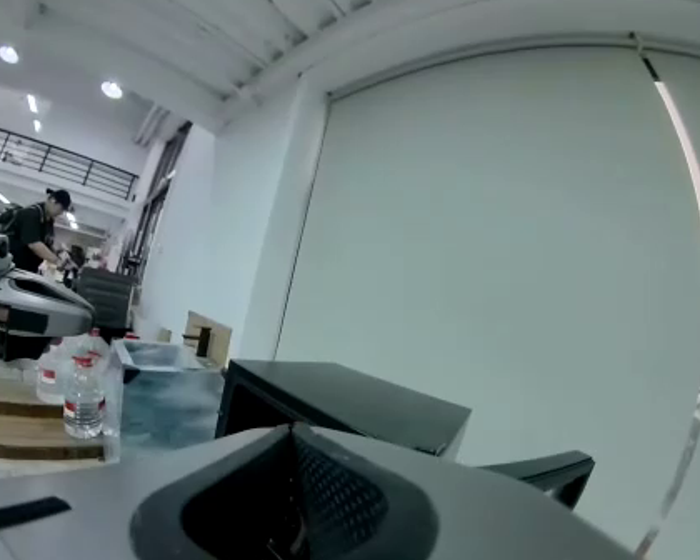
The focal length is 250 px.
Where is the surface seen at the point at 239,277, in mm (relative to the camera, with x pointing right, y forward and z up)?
(-572, 1219, 18)

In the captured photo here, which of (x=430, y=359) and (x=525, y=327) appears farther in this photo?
(x=430, y=359)

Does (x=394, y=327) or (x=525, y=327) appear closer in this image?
(x=525, y=327)

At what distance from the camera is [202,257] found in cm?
152.2

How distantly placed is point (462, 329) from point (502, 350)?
0.148 m

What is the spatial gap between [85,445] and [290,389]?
1.620 m

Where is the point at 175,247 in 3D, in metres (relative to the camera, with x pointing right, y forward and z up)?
(-1.527, 1.889, 0.317)

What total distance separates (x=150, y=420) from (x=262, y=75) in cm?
223.4

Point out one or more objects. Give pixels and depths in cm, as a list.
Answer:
- fridge (347, 405): 33.9 cm

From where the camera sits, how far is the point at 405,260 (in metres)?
1.007

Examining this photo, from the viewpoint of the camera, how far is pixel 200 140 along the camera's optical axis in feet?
7.290

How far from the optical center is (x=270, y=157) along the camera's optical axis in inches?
51.86

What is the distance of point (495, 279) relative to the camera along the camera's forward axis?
32.26 inches

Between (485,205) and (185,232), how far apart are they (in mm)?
2090

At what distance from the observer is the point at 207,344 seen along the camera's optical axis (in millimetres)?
1165

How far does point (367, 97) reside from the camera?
1.309 m

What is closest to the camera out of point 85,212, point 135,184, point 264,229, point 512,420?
point 512,420

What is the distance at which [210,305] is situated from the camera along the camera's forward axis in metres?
1.324
